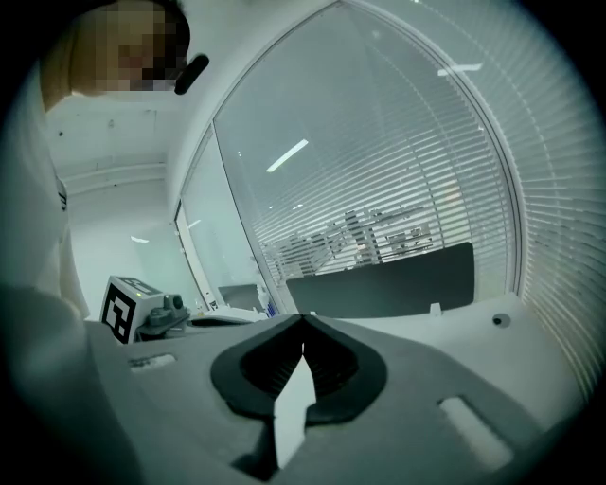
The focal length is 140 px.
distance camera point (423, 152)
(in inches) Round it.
I'd estimate 13 in.
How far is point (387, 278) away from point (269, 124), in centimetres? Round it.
Straight line: 86 cm.
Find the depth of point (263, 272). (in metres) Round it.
0.85 m or so.
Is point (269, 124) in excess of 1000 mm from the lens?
No
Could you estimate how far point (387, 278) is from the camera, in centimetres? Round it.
It's roughly 45 cm from the lens.
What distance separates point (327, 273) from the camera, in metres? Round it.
Point (327, 273) sits about 0.59 m away.
